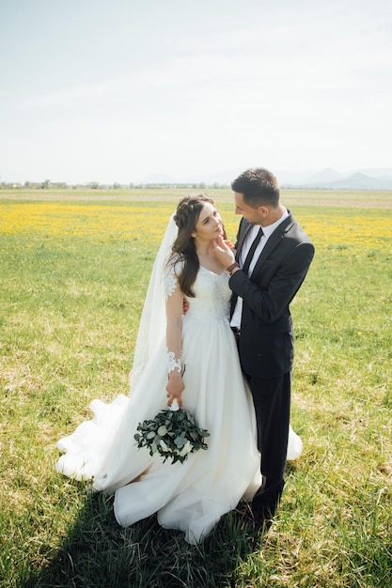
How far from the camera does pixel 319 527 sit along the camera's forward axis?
3367mm

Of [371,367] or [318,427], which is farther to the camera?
[371,367]

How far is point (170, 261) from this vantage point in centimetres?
349

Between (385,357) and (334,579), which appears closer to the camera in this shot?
(334,579)

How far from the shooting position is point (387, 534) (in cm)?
327

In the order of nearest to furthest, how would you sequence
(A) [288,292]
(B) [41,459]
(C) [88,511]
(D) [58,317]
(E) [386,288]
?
(A) [288,292]
(C) [88,511]
(B) [41,459]
(D) [58,317]
(E) [386,288]

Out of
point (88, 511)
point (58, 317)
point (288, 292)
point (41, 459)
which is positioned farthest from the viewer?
point (58, 317)

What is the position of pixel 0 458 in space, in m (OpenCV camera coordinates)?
(-1.96, 1.66, 4.14)

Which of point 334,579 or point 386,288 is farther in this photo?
point 386,288

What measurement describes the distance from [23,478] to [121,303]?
18.6 ft

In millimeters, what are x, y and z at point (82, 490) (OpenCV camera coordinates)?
(-1038, 1797, 3768)

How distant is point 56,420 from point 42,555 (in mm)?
1967

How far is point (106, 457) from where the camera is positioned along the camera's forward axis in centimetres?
397

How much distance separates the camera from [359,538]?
321 centimetres

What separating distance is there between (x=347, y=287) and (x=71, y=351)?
7841mm

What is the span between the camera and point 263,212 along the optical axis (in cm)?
303

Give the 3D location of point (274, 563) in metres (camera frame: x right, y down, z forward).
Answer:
(0.59, 2.02, 3.09)

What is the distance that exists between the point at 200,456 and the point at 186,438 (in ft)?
1.48

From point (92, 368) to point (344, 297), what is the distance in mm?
6867

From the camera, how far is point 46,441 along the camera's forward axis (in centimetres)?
449

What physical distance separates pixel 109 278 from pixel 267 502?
9.11 meters

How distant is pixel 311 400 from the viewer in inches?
216

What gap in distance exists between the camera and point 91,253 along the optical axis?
16203mm
